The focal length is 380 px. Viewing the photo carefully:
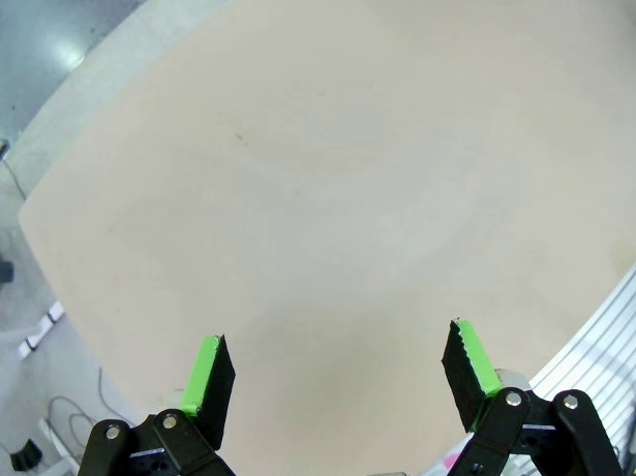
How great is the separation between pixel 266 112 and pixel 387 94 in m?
0.138

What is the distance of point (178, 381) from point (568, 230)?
1.615 feet

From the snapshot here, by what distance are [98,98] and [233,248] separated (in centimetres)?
151.0

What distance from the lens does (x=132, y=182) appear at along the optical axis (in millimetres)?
416

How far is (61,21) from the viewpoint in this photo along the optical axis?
148.5cm

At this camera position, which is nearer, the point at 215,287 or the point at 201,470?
the point at 201,470

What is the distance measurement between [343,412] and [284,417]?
0.217 ft

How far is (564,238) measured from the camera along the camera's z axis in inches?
14.75

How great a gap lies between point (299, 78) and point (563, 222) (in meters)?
0.351

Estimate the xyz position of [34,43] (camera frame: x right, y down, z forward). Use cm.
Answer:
(-162.4, -113.0, 149.7)

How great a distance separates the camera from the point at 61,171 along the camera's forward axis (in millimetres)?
426

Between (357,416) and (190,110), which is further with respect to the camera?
(190,110)

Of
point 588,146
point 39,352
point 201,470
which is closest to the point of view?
point 201,470

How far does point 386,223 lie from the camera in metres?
0.391

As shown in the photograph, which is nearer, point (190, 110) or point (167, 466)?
point (167, 466)

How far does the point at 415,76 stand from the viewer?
1.306 ft

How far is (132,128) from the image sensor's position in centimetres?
42.0

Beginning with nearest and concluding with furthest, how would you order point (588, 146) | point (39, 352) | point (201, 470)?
1. point (201, 470)
2. point (588, 146)
3. point (39, 352)

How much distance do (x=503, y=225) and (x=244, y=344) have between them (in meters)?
0.314

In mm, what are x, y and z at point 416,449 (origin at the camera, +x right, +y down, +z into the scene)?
(113, 242, 373)

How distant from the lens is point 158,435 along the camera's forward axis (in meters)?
0.090

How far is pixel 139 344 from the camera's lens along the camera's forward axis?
0.403 m

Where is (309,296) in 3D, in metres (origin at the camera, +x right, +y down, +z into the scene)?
(-0.009, 0.062, 0.392)
